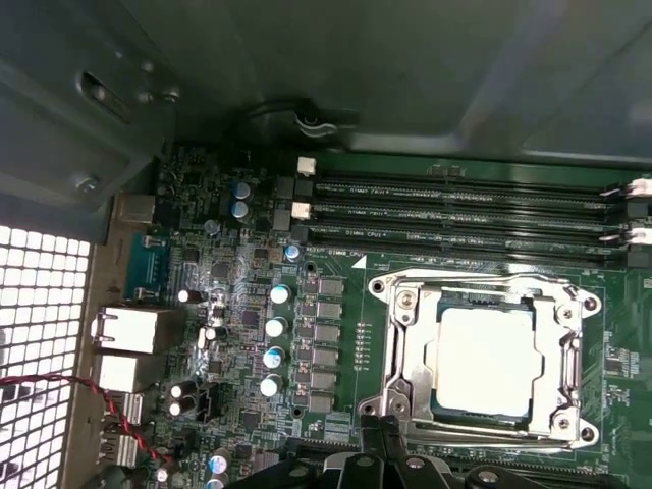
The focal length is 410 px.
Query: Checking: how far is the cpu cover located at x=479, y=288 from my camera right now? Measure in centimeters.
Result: 18.0 cm
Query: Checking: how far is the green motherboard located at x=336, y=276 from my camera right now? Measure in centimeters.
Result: 18.9 cm
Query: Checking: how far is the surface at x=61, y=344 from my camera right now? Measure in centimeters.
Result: 15.1 cm
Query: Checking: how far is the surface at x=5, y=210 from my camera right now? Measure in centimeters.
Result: 12.2 cm
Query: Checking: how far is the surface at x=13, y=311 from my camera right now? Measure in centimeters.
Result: 13.0 cm
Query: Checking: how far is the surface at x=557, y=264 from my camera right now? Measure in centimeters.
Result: 18.0 cm
